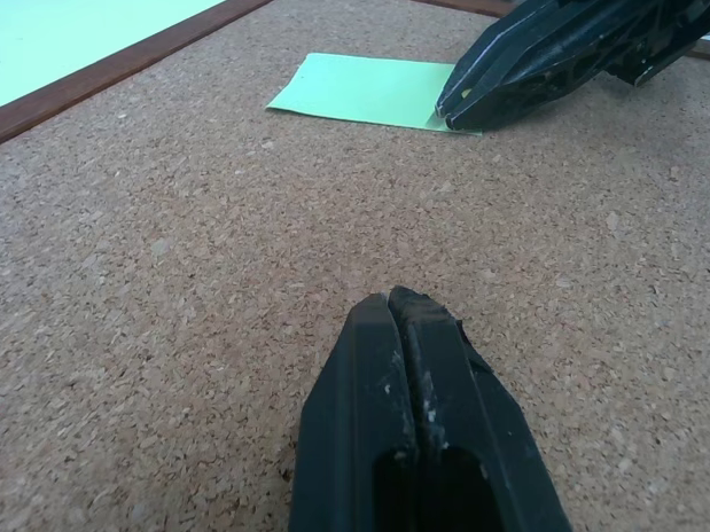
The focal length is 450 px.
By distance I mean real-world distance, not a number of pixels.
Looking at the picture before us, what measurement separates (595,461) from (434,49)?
182 millimetres

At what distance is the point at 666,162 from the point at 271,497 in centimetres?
15.9

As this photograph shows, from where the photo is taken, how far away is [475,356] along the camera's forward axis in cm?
7.8

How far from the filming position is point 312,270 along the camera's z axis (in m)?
0.115

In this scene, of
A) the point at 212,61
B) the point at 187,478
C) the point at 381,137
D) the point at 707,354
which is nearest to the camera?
the point at 187,478

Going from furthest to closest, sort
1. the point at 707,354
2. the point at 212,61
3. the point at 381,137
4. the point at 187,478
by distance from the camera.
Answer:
the point at 212,61 > the point at 381,137 > the point at 707,354 > the point at 187,478

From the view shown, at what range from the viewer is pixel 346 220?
12.7cm

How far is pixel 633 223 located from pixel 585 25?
6.6cm

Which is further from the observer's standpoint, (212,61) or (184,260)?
(212,61)

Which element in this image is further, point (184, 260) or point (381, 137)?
point (381, 137)

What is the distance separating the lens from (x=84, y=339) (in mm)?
99

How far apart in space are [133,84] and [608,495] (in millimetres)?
200

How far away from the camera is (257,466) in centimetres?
8.3

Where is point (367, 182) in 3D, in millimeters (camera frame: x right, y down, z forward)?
(4, -25, 139)

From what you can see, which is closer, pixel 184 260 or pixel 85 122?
pixel 184 260

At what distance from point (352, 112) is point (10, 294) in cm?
11.8

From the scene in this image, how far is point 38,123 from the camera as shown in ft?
0.514

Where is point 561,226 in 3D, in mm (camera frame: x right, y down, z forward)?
(59, -11, 128)

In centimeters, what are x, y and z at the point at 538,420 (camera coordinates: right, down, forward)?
(3.7, 3.1, 9.0)

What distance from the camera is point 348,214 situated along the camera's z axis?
12.9 cm

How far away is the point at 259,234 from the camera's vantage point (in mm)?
122

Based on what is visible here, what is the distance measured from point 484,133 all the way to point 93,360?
137 millimetres

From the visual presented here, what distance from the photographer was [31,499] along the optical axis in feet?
0.256
